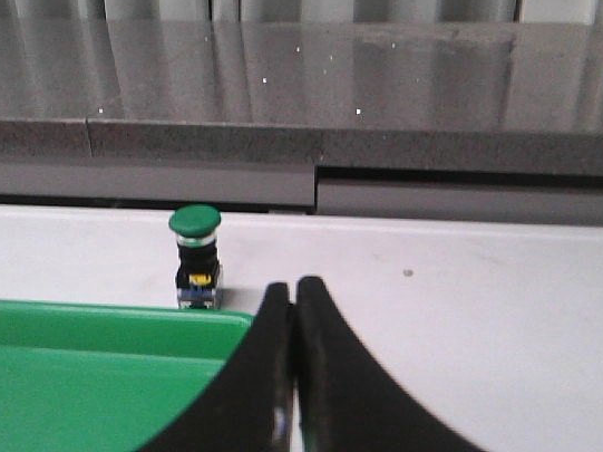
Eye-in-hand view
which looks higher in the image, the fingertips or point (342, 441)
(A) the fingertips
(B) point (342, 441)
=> A
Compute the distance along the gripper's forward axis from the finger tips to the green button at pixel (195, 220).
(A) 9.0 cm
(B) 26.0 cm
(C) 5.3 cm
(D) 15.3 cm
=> B
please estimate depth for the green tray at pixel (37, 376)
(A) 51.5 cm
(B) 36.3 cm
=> B
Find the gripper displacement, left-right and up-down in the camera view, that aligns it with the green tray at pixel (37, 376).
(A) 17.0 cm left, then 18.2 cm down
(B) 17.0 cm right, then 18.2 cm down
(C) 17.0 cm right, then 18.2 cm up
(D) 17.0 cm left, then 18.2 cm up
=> A
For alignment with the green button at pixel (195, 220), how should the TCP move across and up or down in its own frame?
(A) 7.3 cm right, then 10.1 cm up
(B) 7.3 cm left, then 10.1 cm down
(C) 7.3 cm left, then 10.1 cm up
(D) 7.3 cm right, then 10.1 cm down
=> B
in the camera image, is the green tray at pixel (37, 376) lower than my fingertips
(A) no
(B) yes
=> B
